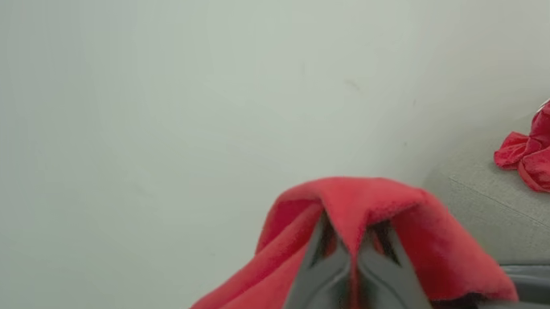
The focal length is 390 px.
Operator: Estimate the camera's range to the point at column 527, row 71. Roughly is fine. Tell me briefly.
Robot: In this image, the depth of the point at column 527, row 71 is roughly 0.98 metres.
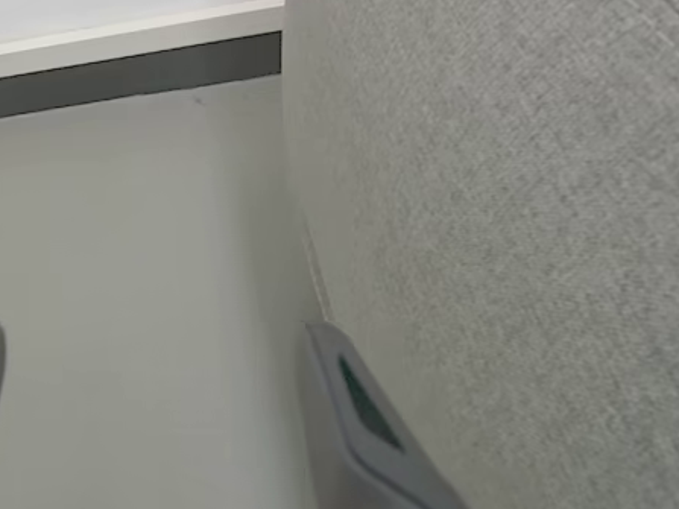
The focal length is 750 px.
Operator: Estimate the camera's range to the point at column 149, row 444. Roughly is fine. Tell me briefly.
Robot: In this image, the depth of the point at column 149, row 444 is roughly 0.43 metres.
